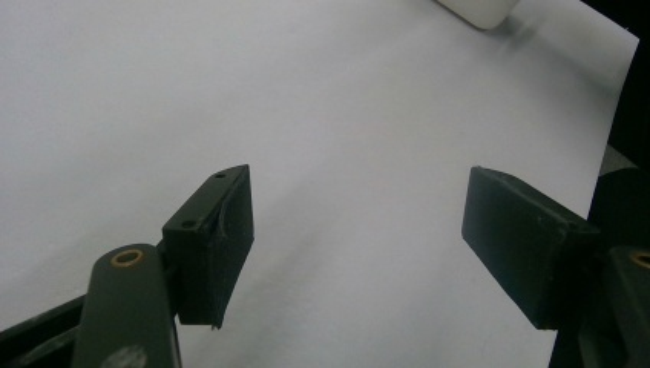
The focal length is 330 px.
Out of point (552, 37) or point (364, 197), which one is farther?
point (552, 37)

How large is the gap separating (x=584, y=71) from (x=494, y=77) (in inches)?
5.29

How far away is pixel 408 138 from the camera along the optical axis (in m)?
0.23

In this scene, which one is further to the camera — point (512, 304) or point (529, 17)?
point (529, 17)

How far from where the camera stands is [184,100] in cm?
19.3

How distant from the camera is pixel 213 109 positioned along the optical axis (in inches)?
7.67

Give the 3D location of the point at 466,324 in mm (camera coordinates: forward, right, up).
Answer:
(169, 72, -71)

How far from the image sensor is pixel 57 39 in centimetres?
19.1

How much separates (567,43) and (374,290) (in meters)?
0.38

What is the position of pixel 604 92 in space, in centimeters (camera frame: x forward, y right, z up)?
(33.4, 28.3, 9.3)

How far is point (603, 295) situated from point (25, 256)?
188 millimetres

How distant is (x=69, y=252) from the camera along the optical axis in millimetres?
138

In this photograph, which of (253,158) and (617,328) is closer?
(617,328)

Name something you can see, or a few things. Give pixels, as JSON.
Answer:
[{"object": "white box", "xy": [479, 8]}]

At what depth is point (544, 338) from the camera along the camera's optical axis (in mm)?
177

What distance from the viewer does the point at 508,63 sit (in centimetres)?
31.2

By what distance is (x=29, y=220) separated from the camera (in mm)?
140

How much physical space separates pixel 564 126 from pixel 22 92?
1.247ft
